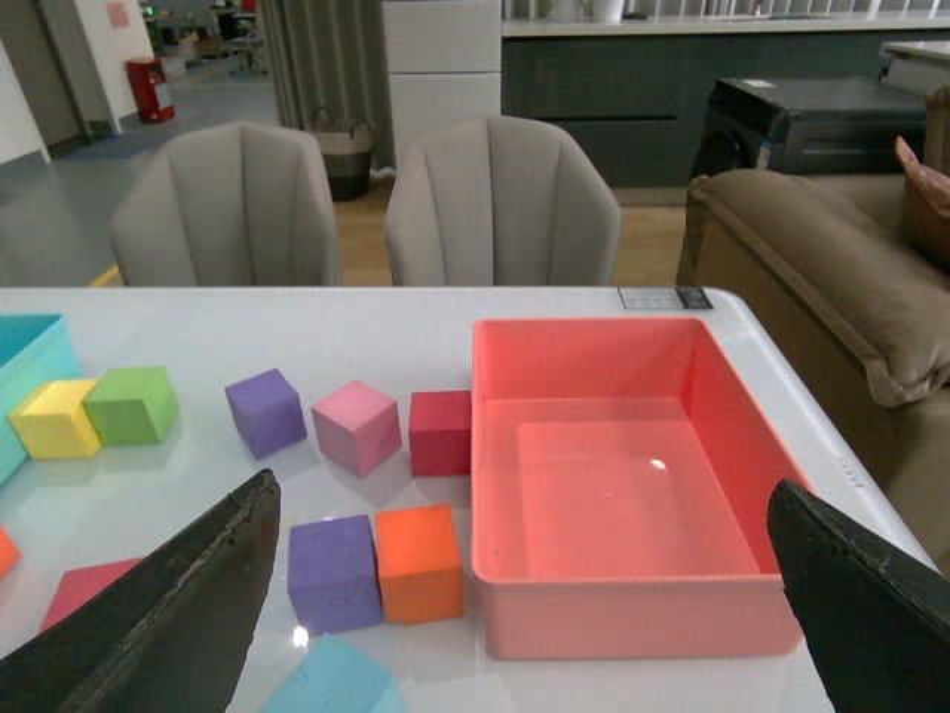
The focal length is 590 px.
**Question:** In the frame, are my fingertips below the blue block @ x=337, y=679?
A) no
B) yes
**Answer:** A

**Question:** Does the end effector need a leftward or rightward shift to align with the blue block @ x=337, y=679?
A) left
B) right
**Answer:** A

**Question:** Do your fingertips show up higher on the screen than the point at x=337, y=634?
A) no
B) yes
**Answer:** B

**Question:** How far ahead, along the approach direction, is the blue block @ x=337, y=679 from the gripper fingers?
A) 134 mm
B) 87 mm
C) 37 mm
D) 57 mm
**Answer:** A

